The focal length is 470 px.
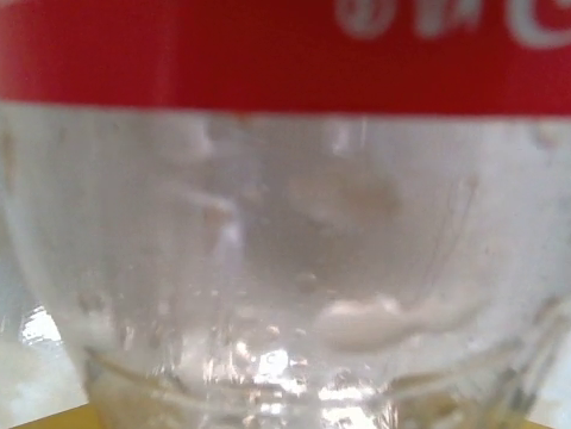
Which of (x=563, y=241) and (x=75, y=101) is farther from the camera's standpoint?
(x=563, y=241)

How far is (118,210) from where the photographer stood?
98 mm

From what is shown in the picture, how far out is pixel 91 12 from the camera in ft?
0.299

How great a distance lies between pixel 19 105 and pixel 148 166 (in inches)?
1.11

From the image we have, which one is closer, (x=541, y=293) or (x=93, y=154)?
(x=93, y=154)

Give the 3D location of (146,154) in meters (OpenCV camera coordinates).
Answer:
(-0.029, -0.012, 0.097)

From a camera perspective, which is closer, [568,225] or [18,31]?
[18,31]

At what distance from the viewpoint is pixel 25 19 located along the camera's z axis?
91 millimetres

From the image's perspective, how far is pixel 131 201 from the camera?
0.098 metres

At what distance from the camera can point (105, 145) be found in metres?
0.097

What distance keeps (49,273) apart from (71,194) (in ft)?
0.060

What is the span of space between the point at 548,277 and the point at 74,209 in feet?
0.391

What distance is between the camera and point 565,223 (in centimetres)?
12.2

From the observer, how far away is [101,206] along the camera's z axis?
9.9 centimetres

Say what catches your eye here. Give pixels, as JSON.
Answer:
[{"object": "clear red-label cola bottle", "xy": [301, 249]}]

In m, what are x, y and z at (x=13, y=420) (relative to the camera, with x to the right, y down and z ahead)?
(-0.065, 0.049, 0.108)

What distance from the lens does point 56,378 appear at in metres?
0.107
